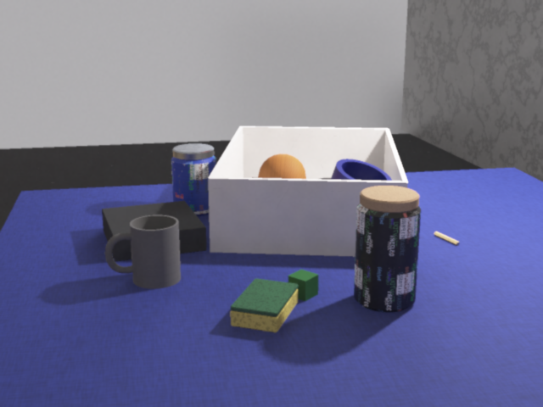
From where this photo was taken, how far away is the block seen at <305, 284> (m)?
Roughly 0.973 metres
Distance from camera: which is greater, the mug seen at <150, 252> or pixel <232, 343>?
The mug seen at <150, 252>
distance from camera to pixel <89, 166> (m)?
Roughly 5.056 metres
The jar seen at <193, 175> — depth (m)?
Roughly 1.295 metres
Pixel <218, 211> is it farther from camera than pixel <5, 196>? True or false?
False
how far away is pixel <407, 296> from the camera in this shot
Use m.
Roughly 0.944 metres
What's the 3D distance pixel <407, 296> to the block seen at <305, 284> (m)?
Roughly 0.134 metres
